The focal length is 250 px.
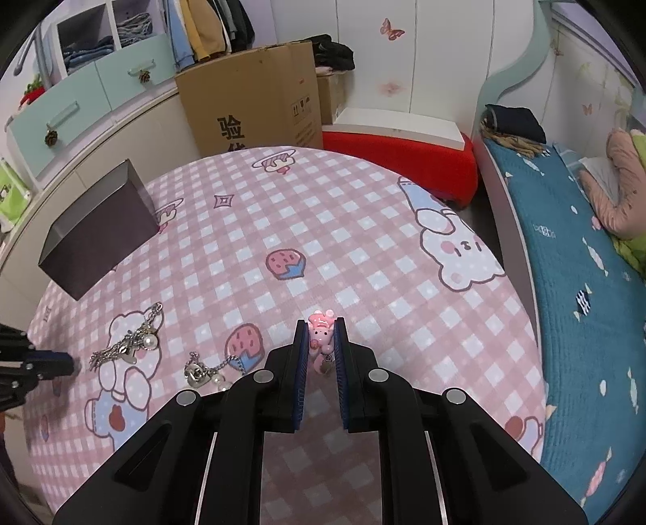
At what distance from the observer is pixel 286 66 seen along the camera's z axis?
59.6cm

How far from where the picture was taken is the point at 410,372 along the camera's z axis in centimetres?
12.5

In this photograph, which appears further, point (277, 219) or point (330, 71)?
point (330, 71)

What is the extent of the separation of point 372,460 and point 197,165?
36.8cm

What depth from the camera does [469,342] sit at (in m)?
0.13

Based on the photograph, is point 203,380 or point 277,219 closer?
point 203,380

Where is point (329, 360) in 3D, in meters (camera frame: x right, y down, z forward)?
(0.005, 0.045, 0.118)

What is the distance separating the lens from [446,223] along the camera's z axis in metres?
0.19

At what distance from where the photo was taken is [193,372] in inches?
5.34

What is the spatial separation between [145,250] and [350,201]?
0.676 ft

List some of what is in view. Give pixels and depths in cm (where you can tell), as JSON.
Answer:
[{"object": "pink checked cartoon-bear cloth", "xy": [343, 225], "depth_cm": 19.5}, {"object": "bed", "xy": [582, 282]}, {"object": "cardboard box", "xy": [250, 105], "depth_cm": 67.6}]

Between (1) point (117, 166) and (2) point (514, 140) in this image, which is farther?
(2) point (514, 140)

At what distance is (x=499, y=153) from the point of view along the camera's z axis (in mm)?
790

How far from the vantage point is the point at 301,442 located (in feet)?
0.35

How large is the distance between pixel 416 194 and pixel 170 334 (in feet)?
0.77

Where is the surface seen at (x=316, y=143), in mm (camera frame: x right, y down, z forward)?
(-10, -543, 986)

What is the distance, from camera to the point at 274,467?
0.329ft

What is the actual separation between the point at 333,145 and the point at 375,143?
200mm
